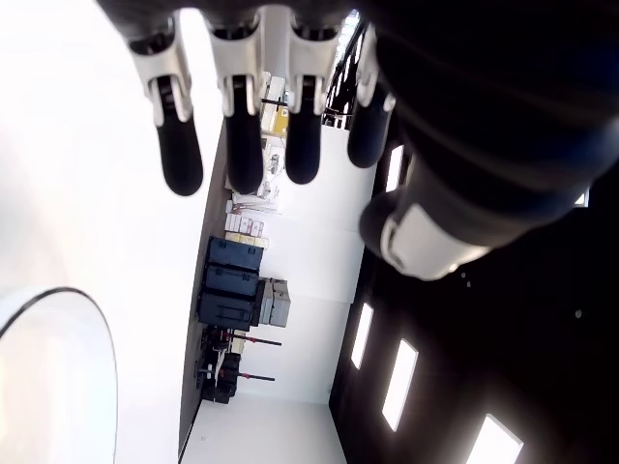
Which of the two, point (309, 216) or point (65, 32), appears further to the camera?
point (309, 216)

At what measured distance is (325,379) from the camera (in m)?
4.666

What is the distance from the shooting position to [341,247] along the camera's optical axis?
15.096 feet

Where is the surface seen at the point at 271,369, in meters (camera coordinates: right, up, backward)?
(-0.424, -1.597, -4.572)

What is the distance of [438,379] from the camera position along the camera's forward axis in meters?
2.893

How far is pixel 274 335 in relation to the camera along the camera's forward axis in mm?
4542

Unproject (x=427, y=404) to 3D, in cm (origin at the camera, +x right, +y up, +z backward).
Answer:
(95.6, -136.3, -290.3)

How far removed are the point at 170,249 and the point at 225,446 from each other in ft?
12.223

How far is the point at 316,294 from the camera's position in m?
4.593

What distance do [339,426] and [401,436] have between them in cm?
123.8

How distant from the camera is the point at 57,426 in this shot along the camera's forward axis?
0.169 meters

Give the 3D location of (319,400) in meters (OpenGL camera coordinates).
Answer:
(0.152, -2.054, -4.682)

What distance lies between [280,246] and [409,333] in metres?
1.759

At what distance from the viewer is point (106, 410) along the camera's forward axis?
19.9 centimetres

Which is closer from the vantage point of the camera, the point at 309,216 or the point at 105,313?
the point at 105,313

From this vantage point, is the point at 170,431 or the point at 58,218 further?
the point at 170,431

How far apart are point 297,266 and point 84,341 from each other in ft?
14.387

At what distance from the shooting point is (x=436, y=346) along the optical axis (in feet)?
10.060

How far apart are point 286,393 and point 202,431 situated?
1297mm

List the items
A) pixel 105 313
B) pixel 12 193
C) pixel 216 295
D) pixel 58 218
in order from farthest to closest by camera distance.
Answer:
pixel 216 295 > pixel 105 313 > pixel 58 218 > pixel 12 193

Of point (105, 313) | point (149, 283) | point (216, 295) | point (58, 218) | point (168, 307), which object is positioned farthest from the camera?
point (216, 295)

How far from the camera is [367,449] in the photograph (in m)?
3.466

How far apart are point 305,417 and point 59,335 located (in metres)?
4.582
